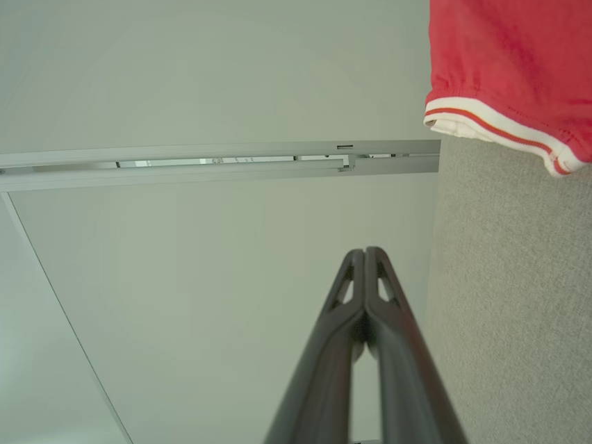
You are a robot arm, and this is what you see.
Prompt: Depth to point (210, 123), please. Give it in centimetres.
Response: 77.7cm

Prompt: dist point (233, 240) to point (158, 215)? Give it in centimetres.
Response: 17.6cm

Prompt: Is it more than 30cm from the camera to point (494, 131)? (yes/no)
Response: no

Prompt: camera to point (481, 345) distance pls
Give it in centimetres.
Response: 28.3cm

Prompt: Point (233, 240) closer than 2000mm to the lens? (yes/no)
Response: yes

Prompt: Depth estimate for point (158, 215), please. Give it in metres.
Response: 0.854m

